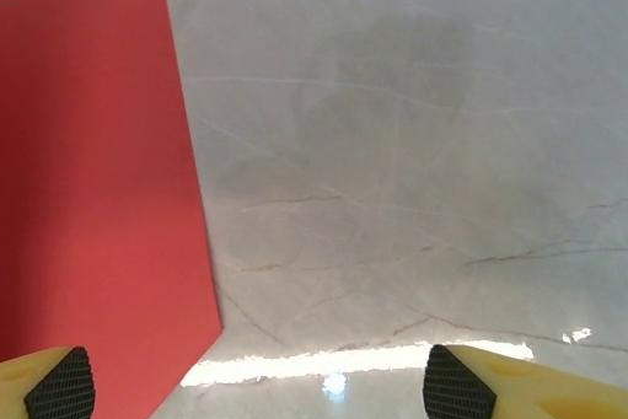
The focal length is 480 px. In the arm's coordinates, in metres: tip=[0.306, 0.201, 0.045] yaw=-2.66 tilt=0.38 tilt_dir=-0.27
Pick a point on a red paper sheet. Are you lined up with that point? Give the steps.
Red paper sheet: pixel (92, 214)
Where the gripper would land: (293, 299)
Offset right in the picture ≈ -0.056 m
Offset up in the picture ≈ 0.019 m
Picture right, in the arm's axes = (cos(yaw), sin(yaw)) = (cos(-2.66), sin(-2.66)) = (-0.886, -0.463)
Picture up, in the arm's axes = (-sin(yaw), cos(yaw)) = (0.463, -0.886)
Move = offset right × picture right + offset up × picture up = -0.056 × (-0.886, -0.463) + 0.019 × (0.463, -0.886) = (0.058, 0.009) m
Goal = tip + move = (0.306, 0.201) + (0.058, 0.009) = (0.364, 0.210) m
Distance to move = √(0.058² + 0.009²) = 0.059 m
Lined up (within 0.02 m)? 0.059 ≥ 0.02, so no
